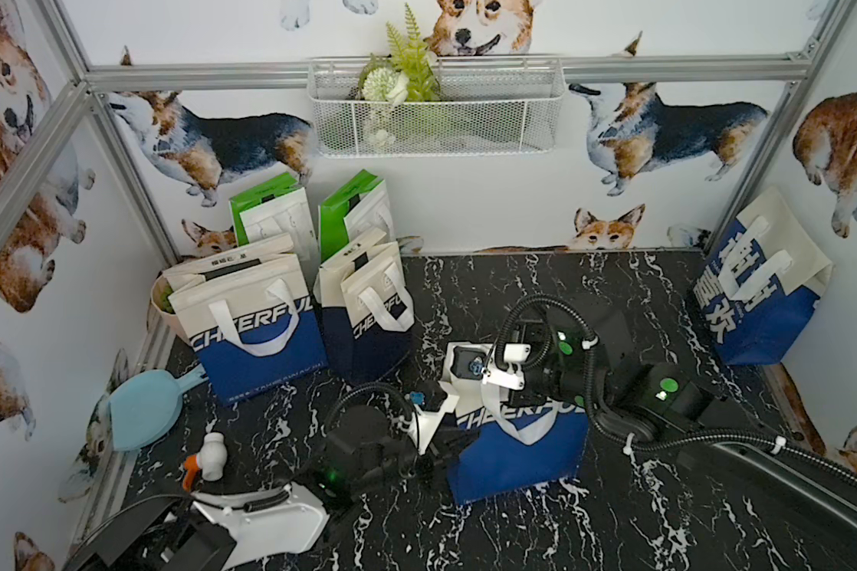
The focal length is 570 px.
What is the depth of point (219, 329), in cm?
87.9
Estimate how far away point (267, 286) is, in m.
0.875
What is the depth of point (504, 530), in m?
0.868
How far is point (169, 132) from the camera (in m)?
1.035
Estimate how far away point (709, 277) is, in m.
1.091
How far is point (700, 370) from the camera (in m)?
1.050
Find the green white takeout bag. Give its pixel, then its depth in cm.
(276, 210), 96.6 cm
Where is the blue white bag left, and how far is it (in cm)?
(247, 314), 90.4 cm
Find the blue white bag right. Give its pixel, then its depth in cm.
(754, 273), 96.5 cm
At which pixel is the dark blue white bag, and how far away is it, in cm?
(367, 321), 90.1 cm
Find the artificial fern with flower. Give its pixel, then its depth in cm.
(385, 89), 84.3 cm
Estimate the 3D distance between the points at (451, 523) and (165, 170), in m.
0.833
